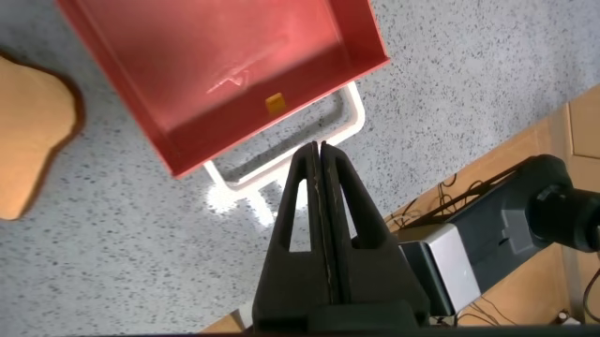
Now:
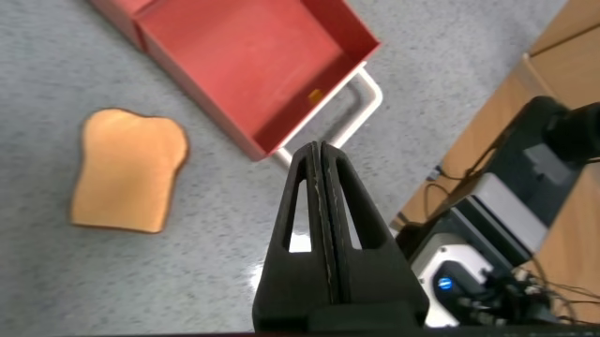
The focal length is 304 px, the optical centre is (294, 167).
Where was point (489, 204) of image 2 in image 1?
[436, 258]
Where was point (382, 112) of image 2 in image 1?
[362, 134]
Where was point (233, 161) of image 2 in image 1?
[148, 148]
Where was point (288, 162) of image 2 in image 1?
[218, 168]
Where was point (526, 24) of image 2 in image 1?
[584, 70]
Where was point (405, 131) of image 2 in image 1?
[380, 163]
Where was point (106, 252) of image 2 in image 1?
out of view
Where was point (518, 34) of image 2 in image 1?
[569, 79]
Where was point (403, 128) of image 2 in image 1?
[379, 159]
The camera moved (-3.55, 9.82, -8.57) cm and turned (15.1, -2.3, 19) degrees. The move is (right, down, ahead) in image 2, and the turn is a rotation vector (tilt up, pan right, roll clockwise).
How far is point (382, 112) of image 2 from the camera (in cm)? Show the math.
Same point in image 1: (362, 134)
Lens distortion: small
Without the rotation = (362, 134) rotated by (-15.1, 2.3, -19) degrees = (373, 191)
Shift in y = 191 - 112 = 79 px
Pixels from centre = 191 - 167 = 24 px
Depth = (focal length × move down - pixels from centre × move ahead) / shift = (304 × 9.82 - 24 × (-8.57)) / 79 = (2985.28 - (-205.68)) / 79 = 3190.96 / 79 = 40.4 cm
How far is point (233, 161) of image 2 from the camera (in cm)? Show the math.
Same point in image 1: (148, 148)
Lens distortion: small
Without the rotation = (148, 148) rotated by (-15.1, 2.3, -19) degrees = (172, 275)
Shift in y = 275 - 161 = 114 px
Pixels from centre = 275 - 167 = 108 px
Depth = (focal length × move down - pixels from centre × move ahead) / shift = (304 × 9.82 - 108 × (-8.57)) / 114 = (2985.28 - (-925.56)) / 114 = 3910.84 / 114 = 34.3 cm
